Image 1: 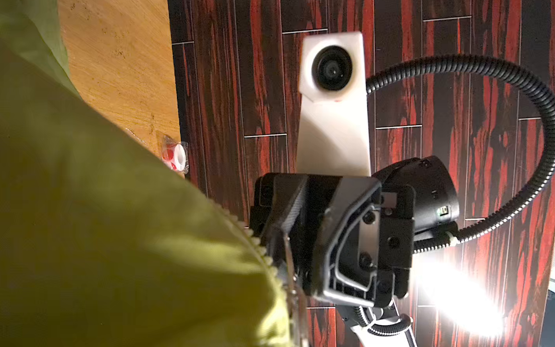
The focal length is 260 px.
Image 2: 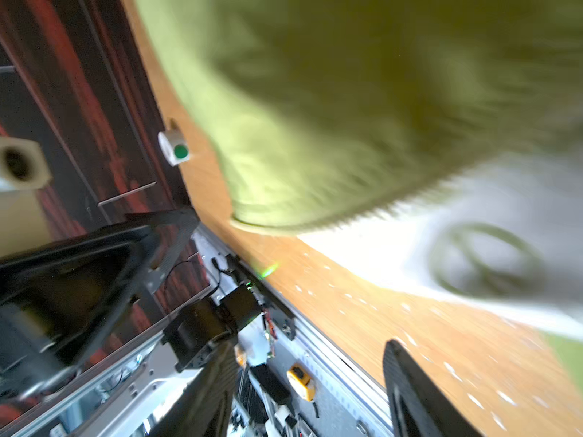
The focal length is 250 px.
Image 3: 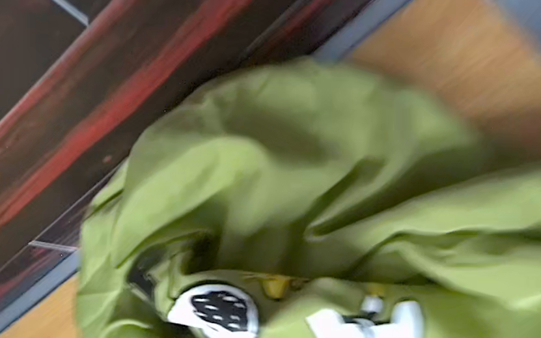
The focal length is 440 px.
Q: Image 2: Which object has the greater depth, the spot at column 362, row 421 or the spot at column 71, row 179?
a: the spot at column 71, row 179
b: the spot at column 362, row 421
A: a
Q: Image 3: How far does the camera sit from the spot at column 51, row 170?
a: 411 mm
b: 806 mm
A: a
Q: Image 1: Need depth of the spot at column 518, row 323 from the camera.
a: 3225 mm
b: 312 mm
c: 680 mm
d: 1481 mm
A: c
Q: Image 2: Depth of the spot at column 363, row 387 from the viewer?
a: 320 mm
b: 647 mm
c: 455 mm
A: a
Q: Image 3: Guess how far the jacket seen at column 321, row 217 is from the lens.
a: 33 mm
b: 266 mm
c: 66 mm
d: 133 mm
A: b
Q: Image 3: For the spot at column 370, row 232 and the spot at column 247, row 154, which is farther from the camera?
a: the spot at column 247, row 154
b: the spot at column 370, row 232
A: a
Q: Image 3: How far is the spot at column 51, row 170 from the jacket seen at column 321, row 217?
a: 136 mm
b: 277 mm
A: b
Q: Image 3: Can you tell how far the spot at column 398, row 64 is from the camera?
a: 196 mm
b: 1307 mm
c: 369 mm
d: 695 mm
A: c
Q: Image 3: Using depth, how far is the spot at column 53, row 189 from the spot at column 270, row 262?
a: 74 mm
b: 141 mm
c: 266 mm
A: c
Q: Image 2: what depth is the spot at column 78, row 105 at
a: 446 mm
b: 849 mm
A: a
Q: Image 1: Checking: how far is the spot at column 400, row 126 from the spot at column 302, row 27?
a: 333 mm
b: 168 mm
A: a
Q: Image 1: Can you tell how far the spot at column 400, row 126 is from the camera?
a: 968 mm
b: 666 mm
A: b
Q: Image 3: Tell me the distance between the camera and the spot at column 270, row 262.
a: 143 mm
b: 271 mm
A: b
